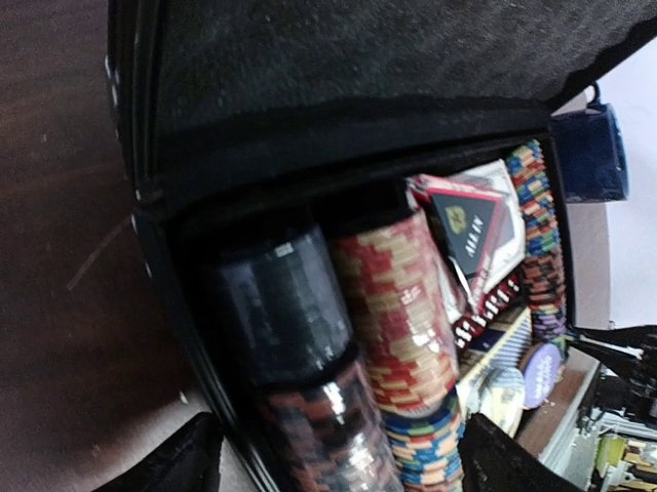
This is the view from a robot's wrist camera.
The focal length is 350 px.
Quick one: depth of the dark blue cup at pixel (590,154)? ~21.9 cm
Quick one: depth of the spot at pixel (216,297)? ~8.6 cm
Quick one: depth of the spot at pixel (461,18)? ~8.6 cm
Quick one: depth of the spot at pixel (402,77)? ~10.5 cm
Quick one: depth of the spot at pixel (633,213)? ~51.1 cm
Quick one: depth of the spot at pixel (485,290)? ~16.7 cm
